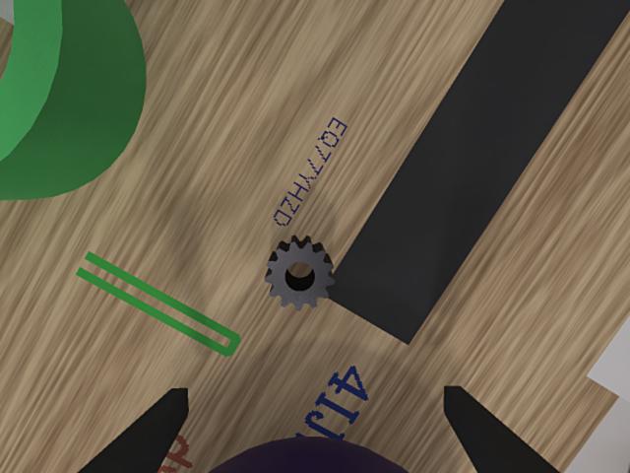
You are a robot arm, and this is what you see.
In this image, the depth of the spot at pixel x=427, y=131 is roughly 0.142 metres.
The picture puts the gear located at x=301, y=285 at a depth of 0.134 metres.
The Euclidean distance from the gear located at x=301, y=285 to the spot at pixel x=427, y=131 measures 0.080 metres.
